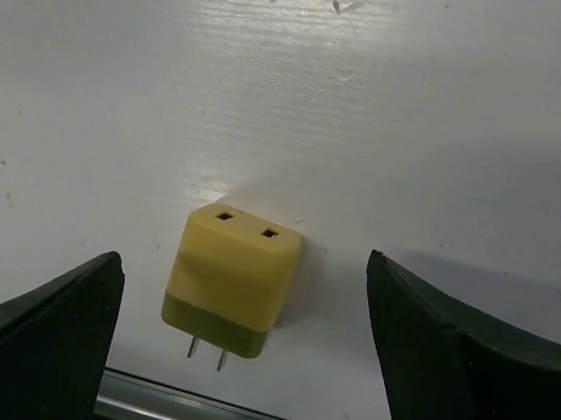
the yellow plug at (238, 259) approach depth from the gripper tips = 8 mm
